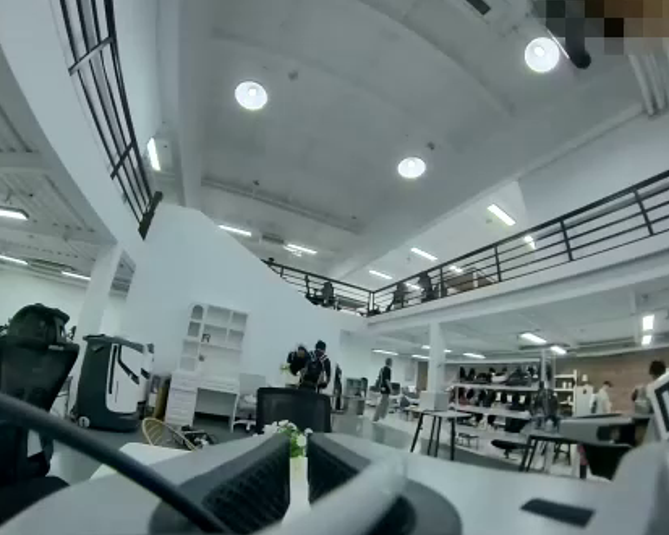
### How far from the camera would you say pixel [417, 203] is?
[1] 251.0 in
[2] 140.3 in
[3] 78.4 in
[1] 251.0 in

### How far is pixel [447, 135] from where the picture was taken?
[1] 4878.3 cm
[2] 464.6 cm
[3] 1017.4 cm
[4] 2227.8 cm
[2] 464.6 cm

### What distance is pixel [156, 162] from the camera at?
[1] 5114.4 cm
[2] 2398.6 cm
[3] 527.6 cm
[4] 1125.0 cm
[3] 527.6 cm

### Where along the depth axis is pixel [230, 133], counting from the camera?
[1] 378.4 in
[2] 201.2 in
[2] 201.2 in

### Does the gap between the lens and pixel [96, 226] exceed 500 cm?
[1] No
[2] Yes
[1] No

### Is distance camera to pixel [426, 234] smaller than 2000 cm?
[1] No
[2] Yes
[2] Yes

